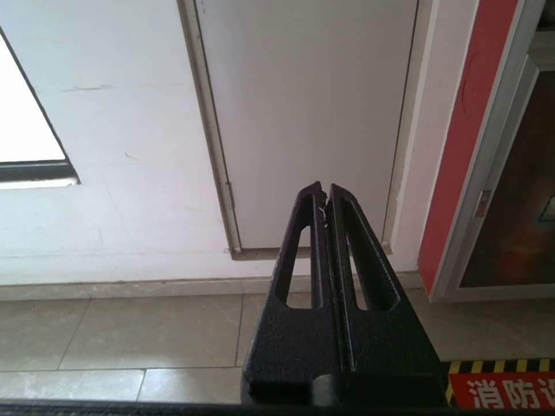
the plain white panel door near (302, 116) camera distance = 1030mm
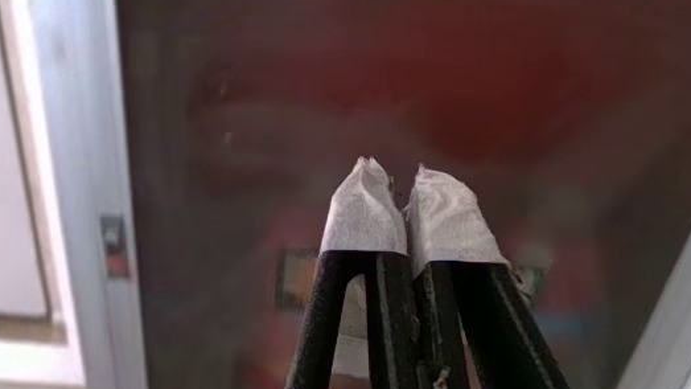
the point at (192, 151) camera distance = 802mm
